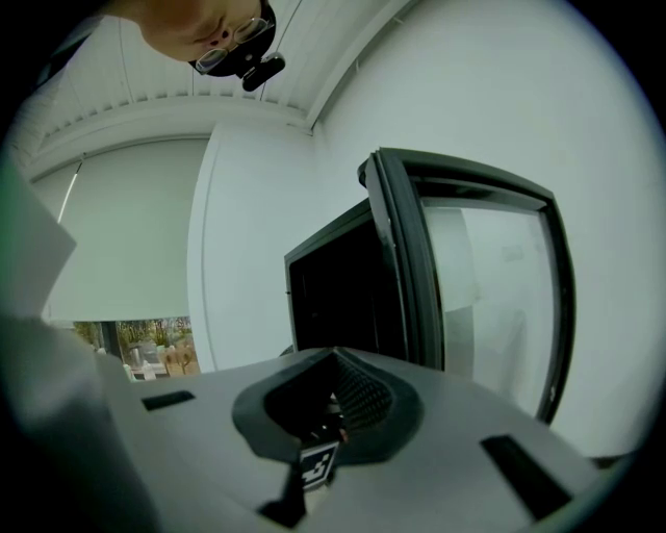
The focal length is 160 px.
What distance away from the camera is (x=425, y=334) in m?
0.096

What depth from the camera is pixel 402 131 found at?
675 mm

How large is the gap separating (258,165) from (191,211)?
2.127ft

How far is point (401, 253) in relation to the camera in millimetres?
108

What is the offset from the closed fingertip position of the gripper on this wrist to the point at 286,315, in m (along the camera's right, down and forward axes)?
(-0.319, 0.281, 0.904)

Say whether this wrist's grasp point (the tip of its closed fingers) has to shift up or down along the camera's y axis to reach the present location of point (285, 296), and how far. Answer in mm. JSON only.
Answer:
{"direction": "down", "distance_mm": 149}

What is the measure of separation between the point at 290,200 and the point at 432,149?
40.32 inches

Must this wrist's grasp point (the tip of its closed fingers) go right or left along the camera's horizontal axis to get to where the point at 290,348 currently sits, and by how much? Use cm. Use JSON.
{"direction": "left", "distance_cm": 28.7}

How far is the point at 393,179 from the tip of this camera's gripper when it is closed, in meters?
0.134

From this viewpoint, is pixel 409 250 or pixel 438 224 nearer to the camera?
pixel 409 250

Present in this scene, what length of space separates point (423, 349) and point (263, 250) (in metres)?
1.090

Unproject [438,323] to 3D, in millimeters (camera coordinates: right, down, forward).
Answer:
(75, 41, 98)

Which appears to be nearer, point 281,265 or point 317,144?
point 281,265

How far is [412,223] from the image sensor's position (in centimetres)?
10.8

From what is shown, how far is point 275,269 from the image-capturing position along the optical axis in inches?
40.81

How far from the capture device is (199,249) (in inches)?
31.93

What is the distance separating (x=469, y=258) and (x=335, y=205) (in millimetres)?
1171

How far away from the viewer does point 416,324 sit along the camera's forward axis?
99 millimetres

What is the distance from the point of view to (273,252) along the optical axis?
1.050m

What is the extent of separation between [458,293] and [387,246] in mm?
100

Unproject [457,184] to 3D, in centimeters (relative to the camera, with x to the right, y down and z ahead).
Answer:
(12.3, -8.2, 12.4)

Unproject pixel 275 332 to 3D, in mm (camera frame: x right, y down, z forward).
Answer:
(-392, 434, 951)

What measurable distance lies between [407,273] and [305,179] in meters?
1.462

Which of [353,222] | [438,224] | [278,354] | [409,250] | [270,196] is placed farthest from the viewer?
[270,196]

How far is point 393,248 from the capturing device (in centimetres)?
11.2

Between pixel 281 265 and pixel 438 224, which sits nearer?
pixel 438 224

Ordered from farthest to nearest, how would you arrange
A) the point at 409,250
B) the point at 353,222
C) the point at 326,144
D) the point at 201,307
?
the point at 326,144
the point at 201,307
the point at 353,222
the point at 409,250
